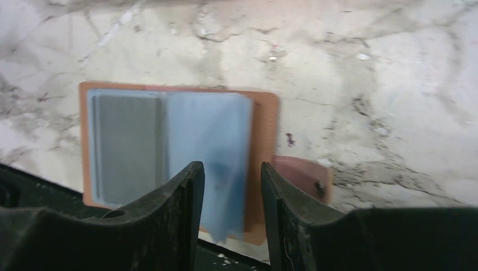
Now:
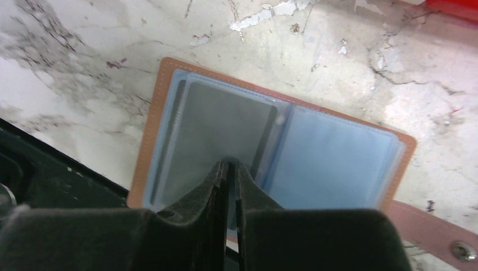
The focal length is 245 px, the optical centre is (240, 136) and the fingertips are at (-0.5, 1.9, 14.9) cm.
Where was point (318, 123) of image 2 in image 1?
[183, 101]
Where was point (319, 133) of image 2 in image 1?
[186, 108]
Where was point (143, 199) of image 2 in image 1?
[92, 196]
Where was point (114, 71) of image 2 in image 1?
[43, 103]
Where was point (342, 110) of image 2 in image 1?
[190, 79]
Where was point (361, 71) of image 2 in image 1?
[191, 42]
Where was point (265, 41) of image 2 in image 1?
[122, 46]
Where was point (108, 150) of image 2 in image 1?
[55, 163]
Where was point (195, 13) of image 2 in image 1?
[76, 44]
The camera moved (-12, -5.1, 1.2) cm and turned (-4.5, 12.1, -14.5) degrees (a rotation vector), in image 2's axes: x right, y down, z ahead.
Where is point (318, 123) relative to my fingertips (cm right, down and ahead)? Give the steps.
In image 1: (183, 101)
Lens distortion: small
Corrected for the turn = (183, 101) rotated by (4.5, -12.1, 14.5) degrees = (138, 57)
Disparity in x = 138 − 318 = -180 px
Pixels from centre = 138 − 240 = -102 px
Depth = (focal length × move right − pixels from centre × move ahead) ÷ disparity = (245 × (-12) − (-102) × 1.2) ÷ (-180) = (-2940 − (-122.4)) ÷ (-180) = -2817.6 ÷ (-180) = 15.7 cm
Right of the camera = (x − centre x) × depth ÷ focal length = (318 − 240) × 15.7 ÷ 245 = 5.0 cm
Down from the camera = (y − centre y) × depth ÷ focal length = (123 − 136) × 15.7 ÷ 245 = -0.8 cm
Offset = (right, down, depth) − fingertips = (5.0, -0.8, 15.7) − (-0.5, 1.9, 14.9) = (5.5, -2.7, 0.8) cm
Between the fingers? no
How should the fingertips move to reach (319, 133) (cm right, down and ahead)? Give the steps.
In image 1: (186, 108)
Lens distortion: small
Corrected for the turn = (186, 108) rotated by (4.5, -12.1, 14.5) degrees = (140, 65)
Disparity in x = 140 − 319 = -179 px
Pixels from centre = 140 − 240 = -100 px
Depth = (focal length × move right − pixels from centre × move ahead) ÷ disparity = (245 × (-12) − (-100) × 1.2) ÷ (-179) = (-2940 − (-120)) ÷ (-179) = -2820 ÷ (-179) = 15.8 cm
Right of the camera = (x − centre x) × depth ÷ focal length = (319 − 240) × 15.8 ÷ 245 = 5.1 cm
Down from the camera = (y − centre y) × depth ÷ focal length = (133 − 136) × 15.8 ÷ 245 = -0.2 cm
Offset = (right, down, depth) − fingertips = (5.1, -0.2, 15.8) − (-0.5, 1.9, 14.9) = (5.6, -2.1, 0.9) cm
Between the fingers? no
